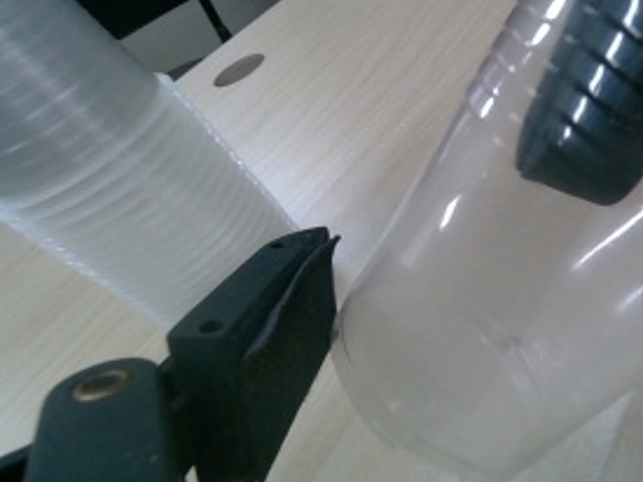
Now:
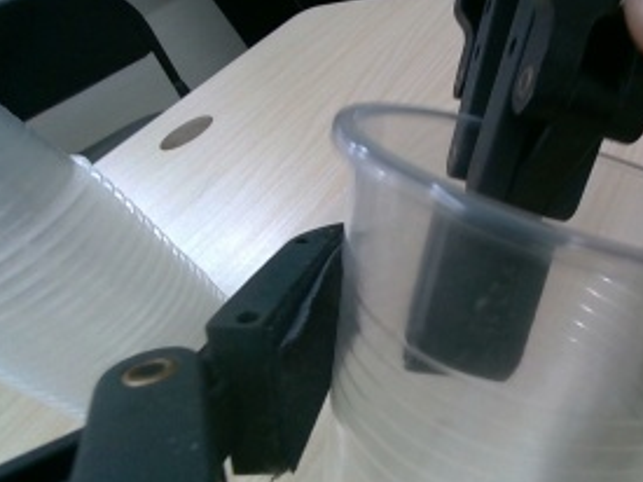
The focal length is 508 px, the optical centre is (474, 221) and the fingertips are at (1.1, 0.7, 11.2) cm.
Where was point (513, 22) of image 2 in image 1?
out of view
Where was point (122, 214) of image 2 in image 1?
[201, 133]
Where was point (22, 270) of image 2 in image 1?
[114, 180]
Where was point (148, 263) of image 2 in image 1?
[224, 183]
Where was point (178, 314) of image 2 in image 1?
[252, 234]
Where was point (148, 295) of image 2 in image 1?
[225, 214]
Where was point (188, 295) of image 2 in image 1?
[260, 217]
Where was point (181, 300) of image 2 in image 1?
[254, 221]
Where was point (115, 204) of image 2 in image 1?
[195, 124]
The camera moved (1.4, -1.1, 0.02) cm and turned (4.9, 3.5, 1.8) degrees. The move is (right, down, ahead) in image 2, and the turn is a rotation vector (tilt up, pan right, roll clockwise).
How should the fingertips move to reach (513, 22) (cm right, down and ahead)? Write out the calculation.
Match in image 1: out of view, so can't triangulate
Estimated depth ~ 10.1 cm
Right of the camera = (x - centre x) * depth / focal length = (513 - 474) * 10.1 / 508 = 0.8 cm
Down from the camera = (y - centre y) * depth / focal length = (22 - 221) * 10.1 / 508 = -4.0 cm
Offset = (right, down, depth) - fingertips = (0.8, -4.0, 10.1) - (1.1, 0.7, 11.2) = (-0.3, -4.7, -1.1) cm
If I closed now, would that point be between the fingertips? no
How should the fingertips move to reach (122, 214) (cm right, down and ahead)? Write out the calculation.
Match in image 1: (201, 133)
Lens distortion: small
With the camera's turn undone = (201, 133) rotated by (-4.9, -3.5, -1.8) degrees = (161, 184)
Disparity in x = 161 - 122 = 39 px
Pixels from centre = 161 - 474 = -313 px
Depth = (focal length * move right - pixels from centre * move ahead) / disparity = (508 * 1.4 - (-313) * 0.02) / 39 = (711.2 - (-6.26)) / 39 = 717.46 / 39 = 18.4 cm
Right of the camera ~ -12.9 cm
Down from the camera ~ -0.3 cm
Offset = (right, down, depth) - fingertips = (-12.9, -0.3, 18.4) - (1.1, 0.7, 11.2) = (-14.0, -1.0, 7.2) cm
If I closed now, would that point be between the fingertips? no
